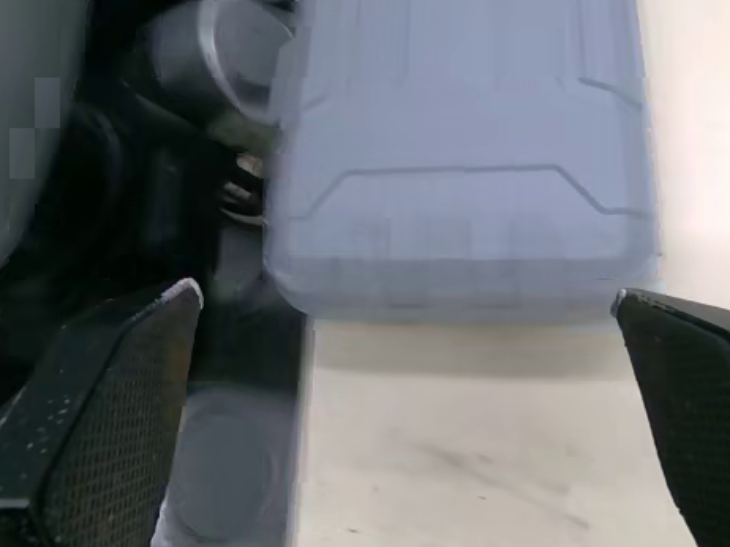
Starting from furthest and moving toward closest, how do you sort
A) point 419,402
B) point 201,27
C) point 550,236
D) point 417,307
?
point 201,27, point 419,402, point 417,307, point 550,236

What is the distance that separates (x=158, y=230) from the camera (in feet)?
0.955

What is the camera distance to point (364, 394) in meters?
0.209

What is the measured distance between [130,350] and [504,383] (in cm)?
14.7

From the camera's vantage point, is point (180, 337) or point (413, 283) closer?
point (180, 337)

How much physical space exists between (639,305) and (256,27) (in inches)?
13.33

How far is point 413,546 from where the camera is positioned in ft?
0.627

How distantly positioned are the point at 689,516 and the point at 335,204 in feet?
0.395

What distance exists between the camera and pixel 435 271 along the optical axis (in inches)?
6.62

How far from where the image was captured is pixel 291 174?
0.602 ft

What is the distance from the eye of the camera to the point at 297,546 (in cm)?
20.0

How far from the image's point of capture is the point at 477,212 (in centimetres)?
16.4

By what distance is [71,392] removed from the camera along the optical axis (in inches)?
2.46

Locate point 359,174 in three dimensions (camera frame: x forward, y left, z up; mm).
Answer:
(177, 2, 28)

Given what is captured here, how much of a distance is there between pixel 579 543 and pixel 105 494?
15.5 cm

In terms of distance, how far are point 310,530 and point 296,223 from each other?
9.9 cm

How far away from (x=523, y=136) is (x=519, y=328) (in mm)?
63

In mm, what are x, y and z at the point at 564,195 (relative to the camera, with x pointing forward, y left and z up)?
(160, -52, 20)

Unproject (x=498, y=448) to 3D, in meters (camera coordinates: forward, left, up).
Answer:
(0.193, -0.041, -0.055)

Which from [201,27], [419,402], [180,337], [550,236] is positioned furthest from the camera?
[201,27]

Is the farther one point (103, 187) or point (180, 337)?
point (103, 187)

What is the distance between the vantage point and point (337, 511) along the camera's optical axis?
0.200m

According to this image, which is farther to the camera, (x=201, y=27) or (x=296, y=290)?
(x=201, y=27)
